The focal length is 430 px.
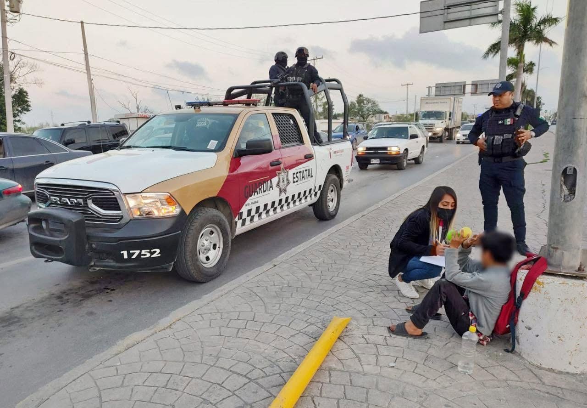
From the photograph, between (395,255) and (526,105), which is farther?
(526,105)

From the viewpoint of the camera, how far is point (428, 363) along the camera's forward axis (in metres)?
3.00

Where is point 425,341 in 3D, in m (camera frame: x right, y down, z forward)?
(1.01, 1.05, 3.29)

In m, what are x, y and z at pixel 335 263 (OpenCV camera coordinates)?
(0.51, 0.71, 5.14)

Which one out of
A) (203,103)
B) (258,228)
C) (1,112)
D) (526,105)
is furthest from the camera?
(1,112)

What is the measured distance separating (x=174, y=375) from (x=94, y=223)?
189cm

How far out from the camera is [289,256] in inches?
211

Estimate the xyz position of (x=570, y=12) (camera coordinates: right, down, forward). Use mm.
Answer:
(1878, -1296, 2912)

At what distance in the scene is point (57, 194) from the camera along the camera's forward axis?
4.28 m

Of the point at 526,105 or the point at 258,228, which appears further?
the point at 258,228

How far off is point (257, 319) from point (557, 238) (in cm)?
239

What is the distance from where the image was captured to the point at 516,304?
299cm

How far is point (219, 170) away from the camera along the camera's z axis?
475 centimetres

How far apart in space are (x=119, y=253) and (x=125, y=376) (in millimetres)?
1380

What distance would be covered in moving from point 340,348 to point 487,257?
1.24 meters

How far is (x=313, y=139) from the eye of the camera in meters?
7.22

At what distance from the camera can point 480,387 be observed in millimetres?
2721

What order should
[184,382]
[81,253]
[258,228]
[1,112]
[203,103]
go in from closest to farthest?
[184,382] < [81,253] < [203,103] < [258,228] < [1,112]

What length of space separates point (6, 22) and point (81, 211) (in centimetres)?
2163

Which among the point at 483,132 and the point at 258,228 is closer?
the point at 483,132

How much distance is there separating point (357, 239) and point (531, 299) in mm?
3348

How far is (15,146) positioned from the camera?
8.77 metres

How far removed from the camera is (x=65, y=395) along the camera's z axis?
2.73m
